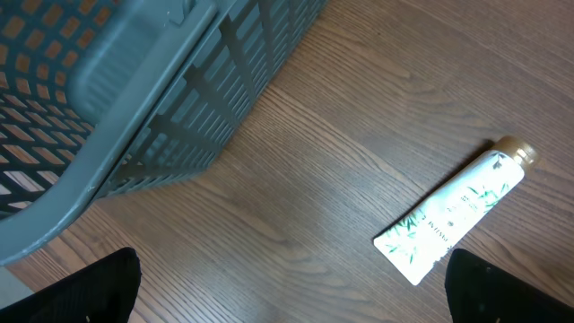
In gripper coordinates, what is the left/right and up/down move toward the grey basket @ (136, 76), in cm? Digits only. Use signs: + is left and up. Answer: [7.3, 4.8]
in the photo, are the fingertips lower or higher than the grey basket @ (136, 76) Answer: lower
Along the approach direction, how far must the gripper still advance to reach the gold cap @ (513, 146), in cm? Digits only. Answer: 24.9
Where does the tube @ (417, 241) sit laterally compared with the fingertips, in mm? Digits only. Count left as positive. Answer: -160
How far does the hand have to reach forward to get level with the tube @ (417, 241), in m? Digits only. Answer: 0.209
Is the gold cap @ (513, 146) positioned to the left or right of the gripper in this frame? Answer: right
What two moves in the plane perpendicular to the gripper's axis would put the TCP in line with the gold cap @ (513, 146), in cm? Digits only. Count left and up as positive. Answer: [-27.0, -6.3]
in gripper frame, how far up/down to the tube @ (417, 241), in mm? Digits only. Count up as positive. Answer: -174
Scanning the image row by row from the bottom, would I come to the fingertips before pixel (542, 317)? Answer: no
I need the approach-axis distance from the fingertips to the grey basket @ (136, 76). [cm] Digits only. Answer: 7.3
